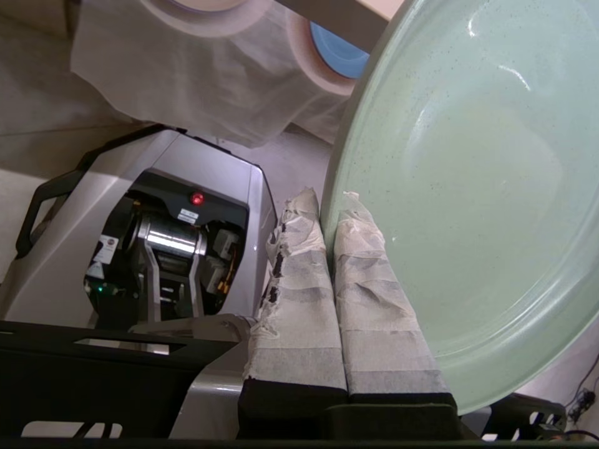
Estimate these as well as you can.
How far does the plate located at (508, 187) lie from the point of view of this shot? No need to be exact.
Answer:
17 cm
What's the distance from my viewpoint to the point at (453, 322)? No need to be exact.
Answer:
18 cm
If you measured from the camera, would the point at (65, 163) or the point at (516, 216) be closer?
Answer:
The point at (516, 216)
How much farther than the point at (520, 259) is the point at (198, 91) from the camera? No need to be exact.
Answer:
49 cm
